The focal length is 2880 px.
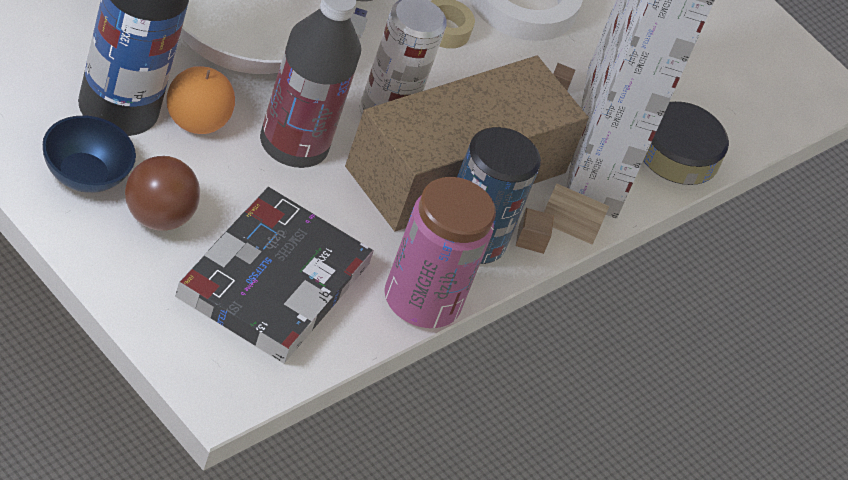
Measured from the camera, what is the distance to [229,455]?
2.459 meters

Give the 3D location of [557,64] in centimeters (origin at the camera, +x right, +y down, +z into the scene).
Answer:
(13.1, -17.2, 281.8)

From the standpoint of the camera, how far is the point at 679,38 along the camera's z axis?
8.369ft

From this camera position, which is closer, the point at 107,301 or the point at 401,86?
the point at 107,301

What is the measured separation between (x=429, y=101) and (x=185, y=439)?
41.6 cm

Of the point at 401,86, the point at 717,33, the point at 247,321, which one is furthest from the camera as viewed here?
the point at 717,33

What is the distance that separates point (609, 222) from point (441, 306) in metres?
0.247

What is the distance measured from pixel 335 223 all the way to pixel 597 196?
25.7cm

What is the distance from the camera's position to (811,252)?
383.9cm

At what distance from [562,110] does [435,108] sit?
0.125m

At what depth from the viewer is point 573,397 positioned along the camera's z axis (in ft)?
11.704

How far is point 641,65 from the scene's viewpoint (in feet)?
8.468

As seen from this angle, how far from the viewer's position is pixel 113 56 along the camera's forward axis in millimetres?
2568

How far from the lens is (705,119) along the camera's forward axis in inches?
110.02

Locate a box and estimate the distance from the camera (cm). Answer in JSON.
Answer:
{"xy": [274, 274], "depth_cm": 254.4}

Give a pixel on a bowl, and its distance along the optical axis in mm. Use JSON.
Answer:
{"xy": [88, 153], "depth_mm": 2608}

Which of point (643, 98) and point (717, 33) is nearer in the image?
point (643, 98)

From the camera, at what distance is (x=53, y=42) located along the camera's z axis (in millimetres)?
2695

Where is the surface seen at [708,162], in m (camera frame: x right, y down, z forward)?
(0.273, -0.074, 2.759)
